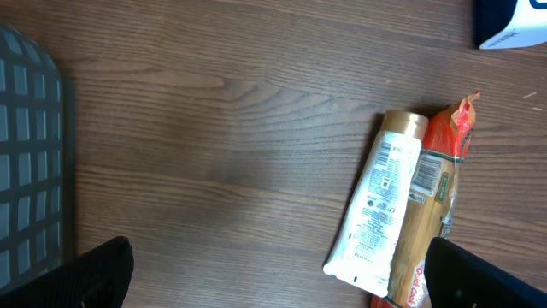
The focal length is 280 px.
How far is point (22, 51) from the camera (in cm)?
22.9
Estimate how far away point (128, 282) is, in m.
0.094
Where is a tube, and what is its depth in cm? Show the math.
Position in the image: (357, 263)
Endpoints: (353, 284), (421, 116)
Span in pixels = √((421 - 353)² + (284 - 116)²) = 181 px
True span ≈ 21.1 cm
Distance = focal length × true span / span in pixels = 280 × 21.1 / 181 = 32.6 cm
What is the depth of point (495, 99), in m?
0.356
